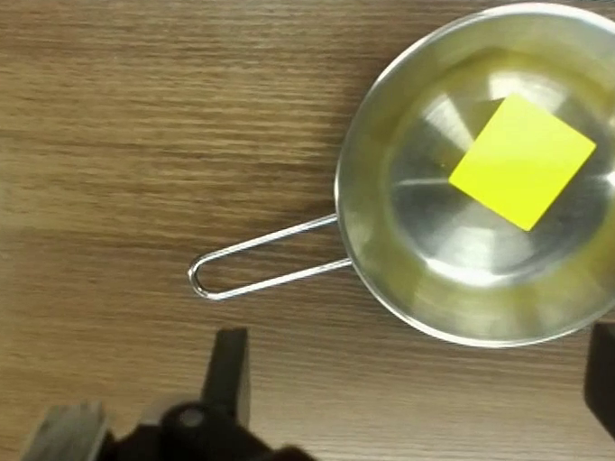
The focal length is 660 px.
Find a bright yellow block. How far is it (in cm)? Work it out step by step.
Position in the image: (522, 161)
Opposite edges: (490, 207), (554, 116)
Size in pixels = √((554 − 490)² + (207 − 116)²) = 111 px
Actual size ≈ 4.1 cm
Depth = focal length × actual size ÷ size in pixels = 660 × 4.1 ÷ 111 = 24.4 cm
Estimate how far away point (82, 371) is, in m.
0.329
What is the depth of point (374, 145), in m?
0.274
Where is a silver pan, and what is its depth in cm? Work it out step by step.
Position in the image: (494, 285)
Opposite edges: (359, 107), (580, 327)
Size in pixels = √((580 − 359)² + (327 − 107)²) = 312 px
Actual size ≈ 13.4 cm
Depth = focal length × actual size ÷ size in pixels = 660 × 13.4 ÷ 312 = 28.3 cm
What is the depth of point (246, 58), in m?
0.272
